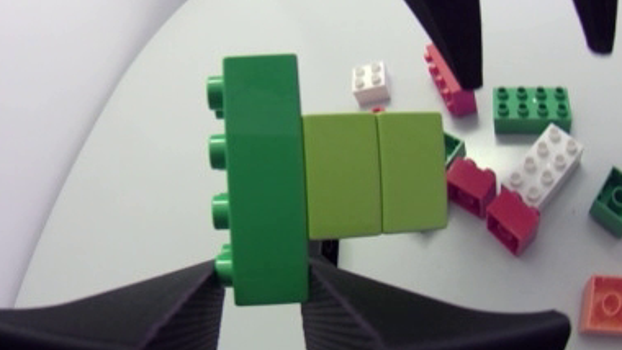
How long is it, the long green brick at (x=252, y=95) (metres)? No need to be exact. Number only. 0.07
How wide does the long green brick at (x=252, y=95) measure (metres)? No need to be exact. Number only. 0.02
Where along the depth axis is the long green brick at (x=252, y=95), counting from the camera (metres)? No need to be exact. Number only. 0.10
